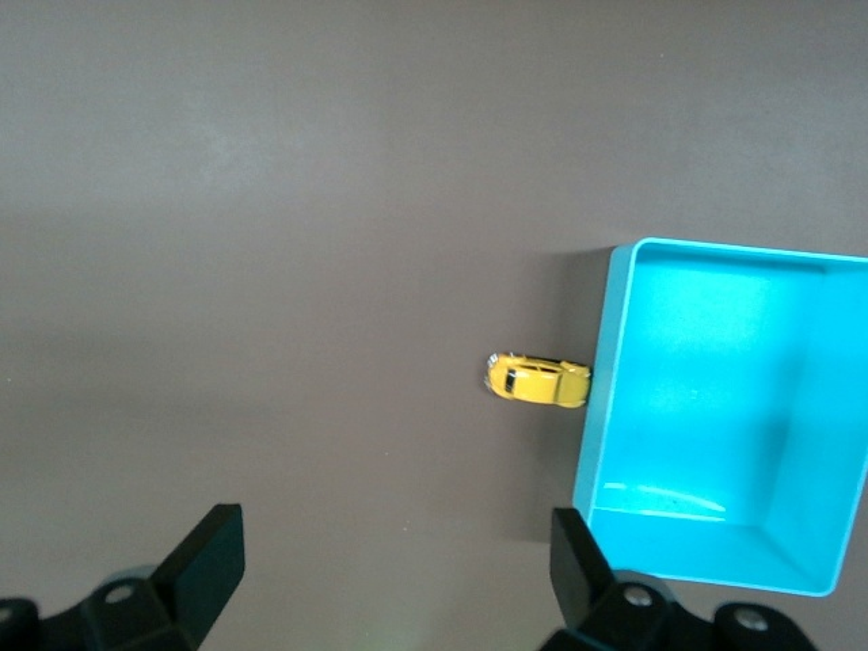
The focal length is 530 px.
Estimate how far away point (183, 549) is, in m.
0.122
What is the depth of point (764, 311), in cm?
54.7
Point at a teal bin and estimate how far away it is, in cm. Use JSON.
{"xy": [722, 475], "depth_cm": 58.5}
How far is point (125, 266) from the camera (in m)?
0.571
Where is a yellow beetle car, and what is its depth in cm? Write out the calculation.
Position in the image: (525, 379)
Endpoints: (486, 372), (588, 387)
Apparent size = √((588 - 486)² + (387 - 372)²) = 103 px
Physical size ≈ 10.9 cm
Distance from the camera = focal length · physical size / apparent size = 530 · 10.9 / 103 = 56.1 cm
